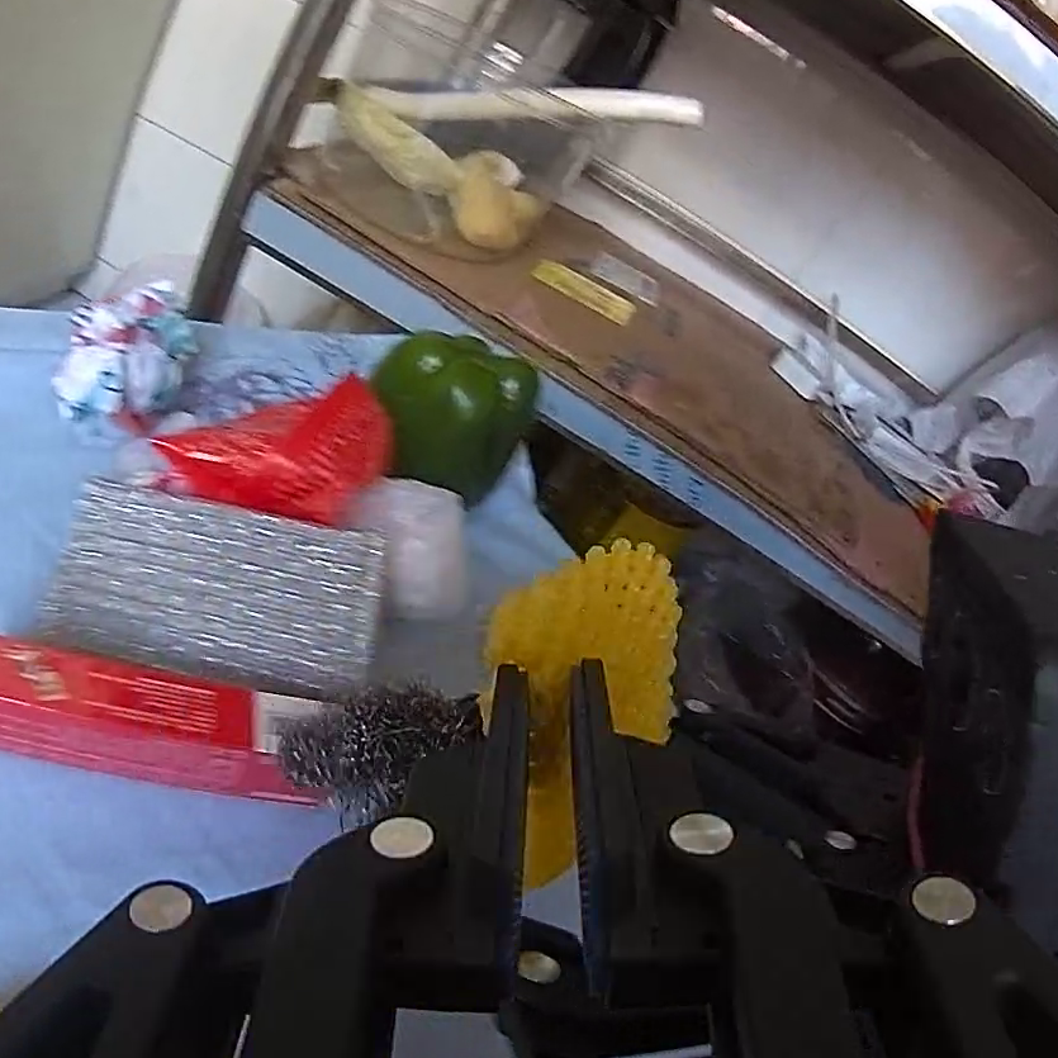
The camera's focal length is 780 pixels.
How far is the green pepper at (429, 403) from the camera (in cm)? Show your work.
Real span ≈ 8.0 cm
Edge pixels: (373, 375), (515, 447)
Apparent span = √((515 − 373)² + (447 − 375)²) = 159 px
Distance from the camera = focal length × real span ÷ apparent span = 780 × 8.0 ÷ 159 = 39.2 cm
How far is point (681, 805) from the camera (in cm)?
8.4
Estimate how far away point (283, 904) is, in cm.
6.5
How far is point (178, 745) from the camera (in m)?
0.208
